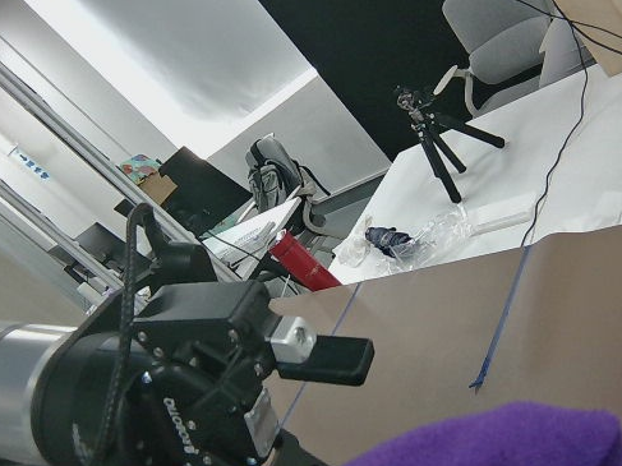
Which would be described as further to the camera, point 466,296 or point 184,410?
point 466,296

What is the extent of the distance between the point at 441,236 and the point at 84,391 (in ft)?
3.365

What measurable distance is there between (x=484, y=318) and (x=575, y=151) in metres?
0.505

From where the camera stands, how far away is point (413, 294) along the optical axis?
3.332 ft

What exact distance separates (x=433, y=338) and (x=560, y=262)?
216 millimetres

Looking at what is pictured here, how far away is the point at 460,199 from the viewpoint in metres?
1.341

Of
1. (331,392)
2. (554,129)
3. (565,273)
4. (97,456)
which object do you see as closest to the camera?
(97,456)

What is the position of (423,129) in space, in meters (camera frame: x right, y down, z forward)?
(0.263, -0.242, 1.365)

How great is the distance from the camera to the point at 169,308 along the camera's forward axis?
327mm

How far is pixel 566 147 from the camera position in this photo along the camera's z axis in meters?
1.176

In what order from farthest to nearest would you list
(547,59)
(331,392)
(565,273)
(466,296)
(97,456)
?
(547,59) > (331,392) > (466,296) > (565,273) > (97,456)

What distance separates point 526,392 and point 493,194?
64.9 cm

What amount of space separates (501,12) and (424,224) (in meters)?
1.333

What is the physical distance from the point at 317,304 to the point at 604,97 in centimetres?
74.3

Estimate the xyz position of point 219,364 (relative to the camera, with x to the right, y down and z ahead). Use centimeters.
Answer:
(-4.8, 6.9, 31.7)

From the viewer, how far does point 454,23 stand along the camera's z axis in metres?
2.472

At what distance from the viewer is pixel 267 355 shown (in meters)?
0.321

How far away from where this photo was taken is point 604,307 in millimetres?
682

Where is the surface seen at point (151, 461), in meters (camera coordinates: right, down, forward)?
(-0.085, 0.123, 0.326)

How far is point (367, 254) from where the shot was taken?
4.883ft

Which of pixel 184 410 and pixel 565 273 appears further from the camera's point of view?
pixel 565 273

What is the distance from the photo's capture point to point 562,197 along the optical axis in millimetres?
1068

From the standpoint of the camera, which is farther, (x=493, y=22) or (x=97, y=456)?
(x=493, y=22)
